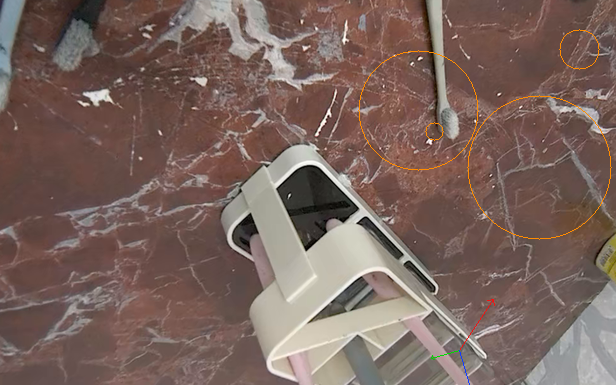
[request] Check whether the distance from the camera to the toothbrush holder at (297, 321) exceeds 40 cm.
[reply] no
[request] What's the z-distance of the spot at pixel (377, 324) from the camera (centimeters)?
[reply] 23 cm
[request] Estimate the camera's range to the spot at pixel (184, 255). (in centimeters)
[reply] 31 cm
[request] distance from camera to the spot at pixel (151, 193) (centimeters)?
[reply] 28 cm
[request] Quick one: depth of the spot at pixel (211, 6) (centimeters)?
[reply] 23 cm
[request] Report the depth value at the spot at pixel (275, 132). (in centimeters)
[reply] 28 cm
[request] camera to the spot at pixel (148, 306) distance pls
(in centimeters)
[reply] 32 cm
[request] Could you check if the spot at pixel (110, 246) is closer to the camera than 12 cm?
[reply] no
